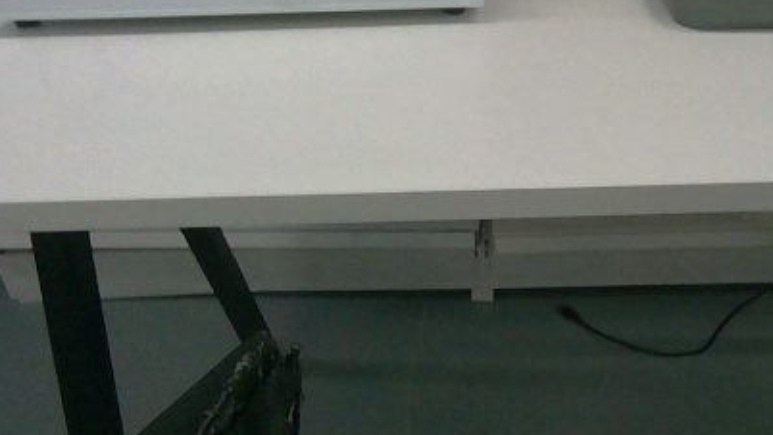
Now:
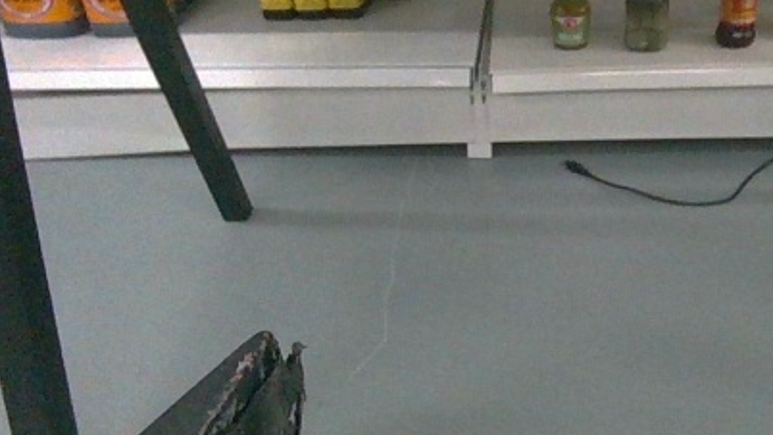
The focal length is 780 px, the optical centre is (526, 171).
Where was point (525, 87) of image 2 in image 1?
[523, 244]
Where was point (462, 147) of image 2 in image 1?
[467, 293]
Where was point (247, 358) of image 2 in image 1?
on the gripper
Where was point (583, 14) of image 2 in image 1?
hidden
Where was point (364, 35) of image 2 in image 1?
hidden
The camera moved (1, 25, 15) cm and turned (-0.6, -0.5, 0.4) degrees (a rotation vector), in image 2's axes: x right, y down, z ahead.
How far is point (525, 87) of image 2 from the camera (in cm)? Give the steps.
In image 1: (523, 244)
Lens distortion: small
Without the rotation = (523, 244) rotated by (0.6, 0.5, -0.4) degrees = (530, 236)
Shift in y = 236 − 87 = 149 px
Pixels from centre = 236 − 171 = 65 px
Depth = (focal length × move down − pixels from centre × move ahead) ÷ shift = (780 × 25 − 65 × 15) ÷ 149 = (19500 − 975) ÷ 149 = 18525 ÷ 149 = 124.3 cm
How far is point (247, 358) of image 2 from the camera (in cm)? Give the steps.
In image 1: it moves with the camera, so can't triangulate
Estimated depth ≈ 9.0 cm
